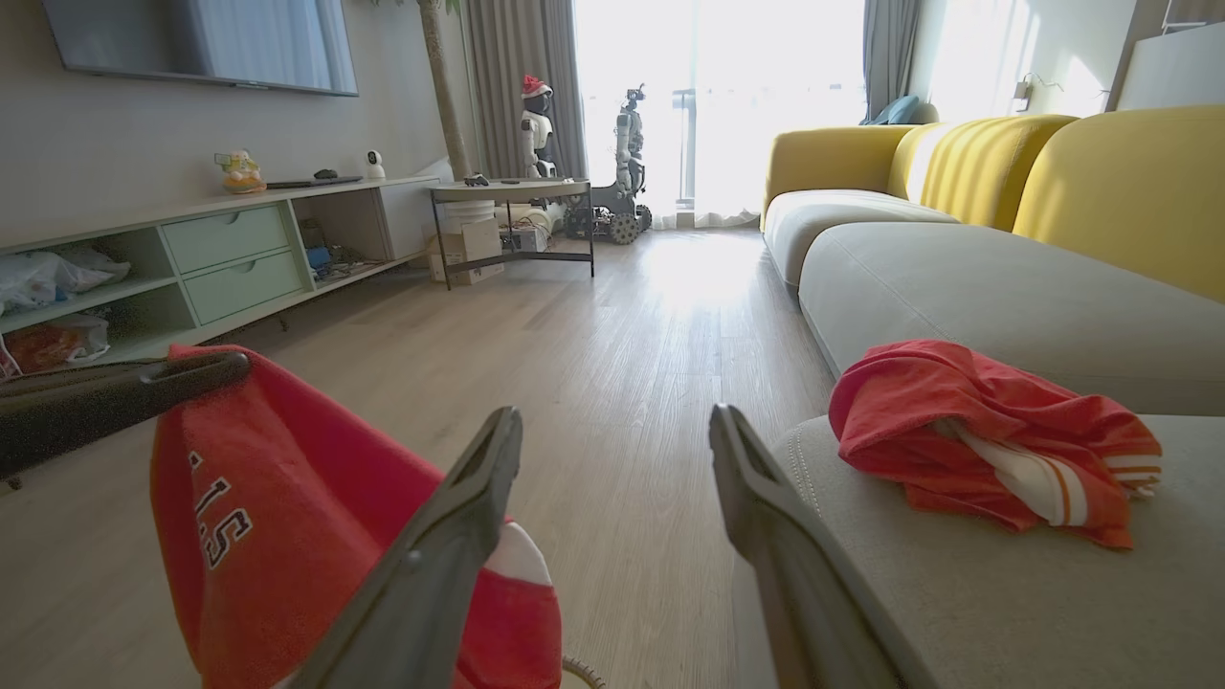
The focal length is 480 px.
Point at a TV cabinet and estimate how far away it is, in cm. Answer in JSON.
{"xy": [211, 257], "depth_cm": 146.6}
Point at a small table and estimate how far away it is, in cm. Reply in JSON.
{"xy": [512, 190], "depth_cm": 216.0}
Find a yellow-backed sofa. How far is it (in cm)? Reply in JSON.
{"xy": [1128, 182], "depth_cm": 103.5}
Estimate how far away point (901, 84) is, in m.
3.41
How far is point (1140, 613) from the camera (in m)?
0.24
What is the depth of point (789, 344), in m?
1.57
